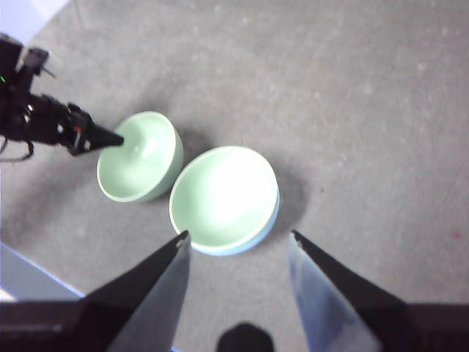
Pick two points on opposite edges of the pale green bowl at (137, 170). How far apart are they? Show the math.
True size: about 13.7 cm
Edges: (116, 200), (167, 119)
Apparent size = sqrt((167 - 116)^2 + (200 - 119)^2) = 96 px
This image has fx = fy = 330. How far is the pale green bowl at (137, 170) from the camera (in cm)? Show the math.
Distance = focal length * true size / apparent size = 330 * 13.7 / 96 = 47.1 cm
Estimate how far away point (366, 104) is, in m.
0.491
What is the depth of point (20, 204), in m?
0.551
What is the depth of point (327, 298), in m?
0.091
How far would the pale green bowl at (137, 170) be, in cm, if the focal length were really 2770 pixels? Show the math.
Distance = focal length * true size / apparent size = 2770 * 13.7 / 96 = 395.3 cm
